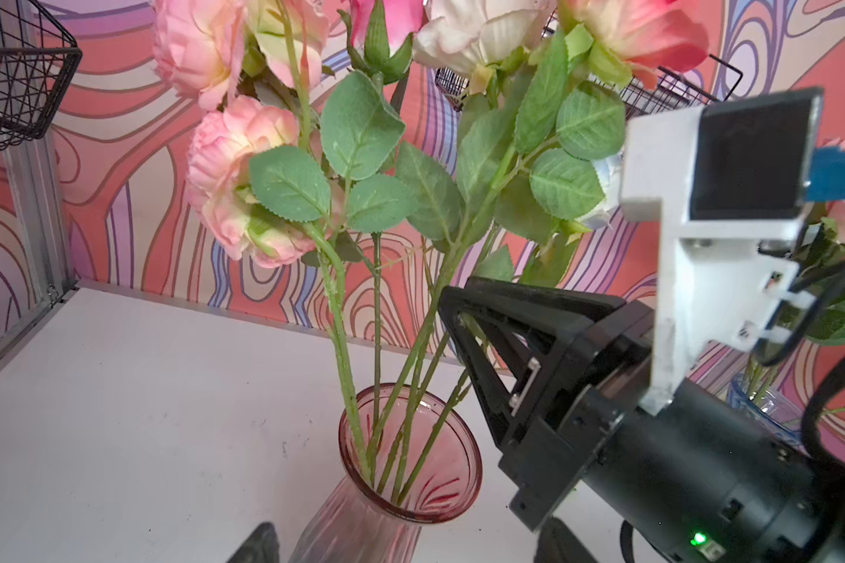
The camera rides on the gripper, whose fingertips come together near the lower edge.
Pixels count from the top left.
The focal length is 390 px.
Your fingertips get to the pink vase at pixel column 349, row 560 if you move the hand 0.04m to the left, 0.18m down and 0.12m forward.
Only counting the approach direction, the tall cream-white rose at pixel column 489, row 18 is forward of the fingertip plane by 0.21m.
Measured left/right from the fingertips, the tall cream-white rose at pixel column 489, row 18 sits 0.05m to the right.
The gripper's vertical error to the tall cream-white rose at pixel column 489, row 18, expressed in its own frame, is 0.13m up.
